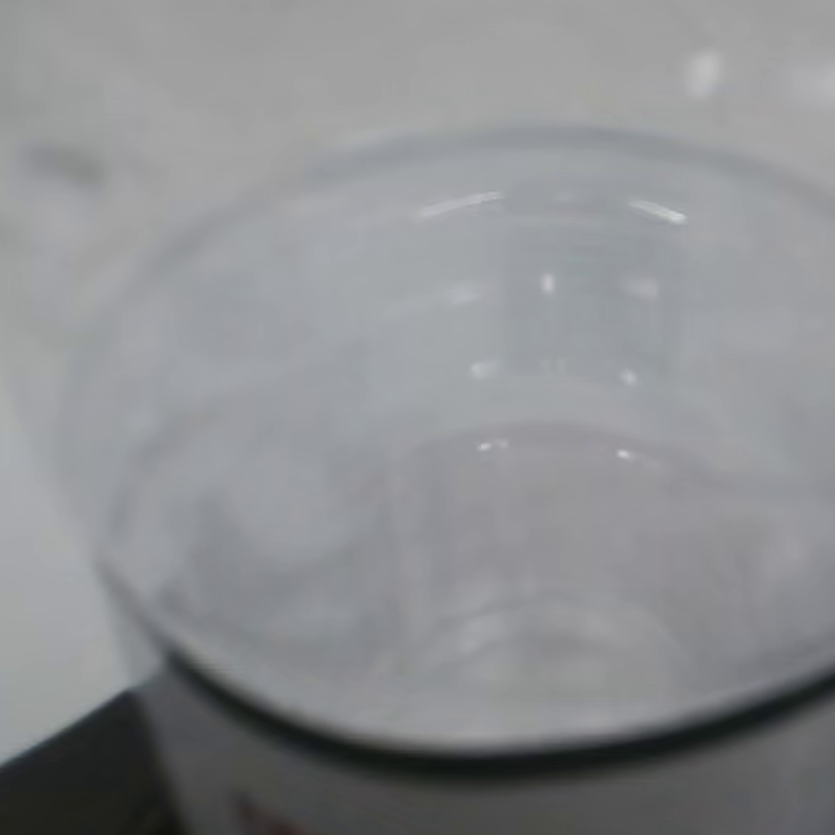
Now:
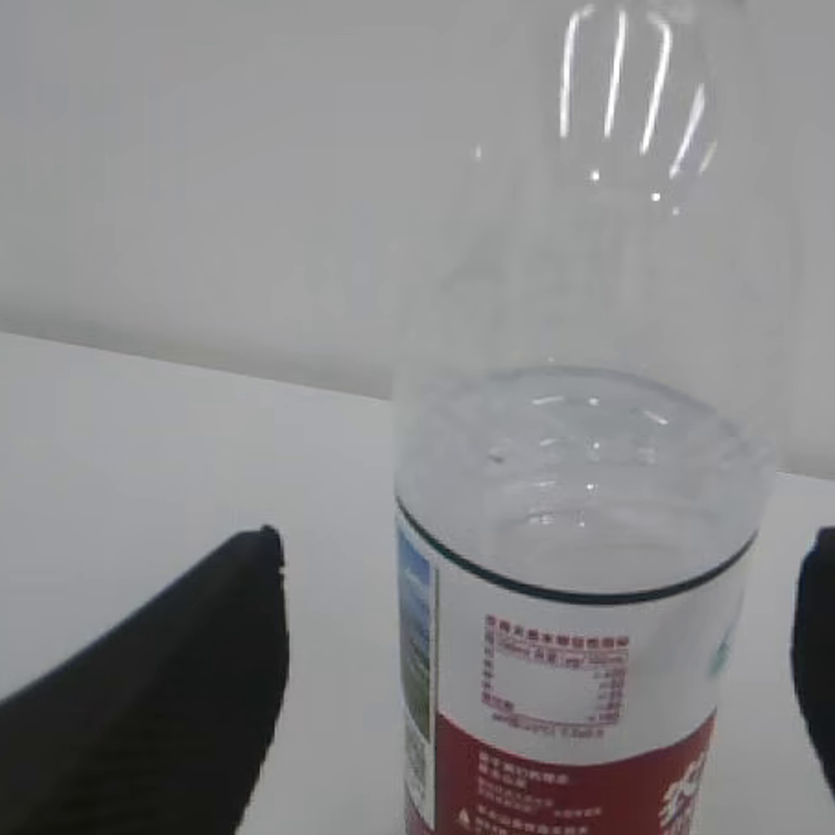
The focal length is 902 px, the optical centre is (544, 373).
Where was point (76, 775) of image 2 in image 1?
on the gripper
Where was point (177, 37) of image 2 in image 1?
[87, 41]
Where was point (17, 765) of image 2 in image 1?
on the gripper
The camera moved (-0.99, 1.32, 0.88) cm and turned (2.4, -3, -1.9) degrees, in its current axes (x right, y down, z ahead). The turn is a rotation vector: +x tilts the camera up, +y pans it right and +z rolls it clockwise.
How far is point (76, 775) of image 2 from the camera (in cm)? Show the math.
Same point in image 1: it moves with the camera, so can't triangulate
Depth ~ 6.8 cm
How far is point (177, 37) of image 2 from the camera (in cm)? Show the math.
Same point in image 1: (87, 41)
Lens distortion: small
Corrected for the turn = (87, 41) rotated by (-2.4, 3, 1.9) degrees = (161, 77)
Shift in y = 77 - 37 = 40 px
Pixels from centre = 77 - 373 = -296 px
Depth = (focal length * move down - pixels from centre * move ahead) / shift = (902 * 1.32 - (-296) * 0.88) / 40 = (1190.64 - (-260.48)) / 40 = 1451.12 / 40 = 36.3 cm
